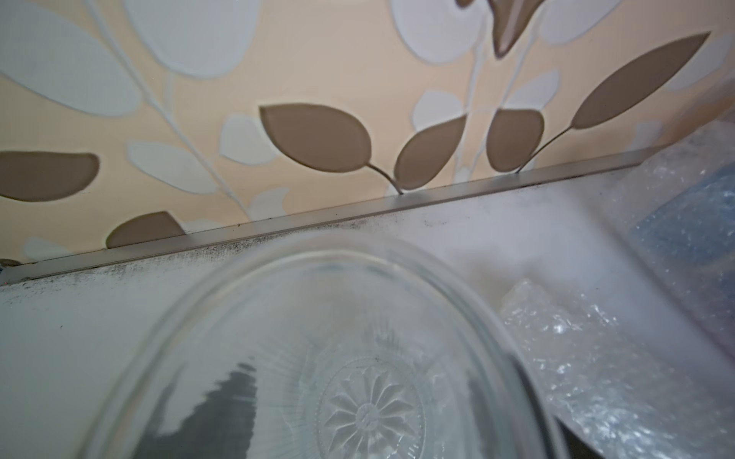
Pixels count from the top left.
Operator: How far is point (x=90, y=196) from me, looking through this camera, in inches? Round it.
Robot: ~10in
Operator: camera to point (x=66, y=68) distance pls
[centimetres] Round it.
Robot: ~17cm
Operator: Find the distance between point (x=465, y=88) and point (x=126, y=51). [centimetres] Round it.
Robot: ~26cm
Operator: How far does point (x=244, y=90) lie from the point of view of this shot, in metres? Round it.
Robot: ~0.20m
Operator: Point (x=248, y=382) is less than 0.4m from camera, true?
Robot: yep
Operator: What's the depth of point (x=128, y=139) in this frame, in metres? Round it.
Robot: ~0.22m
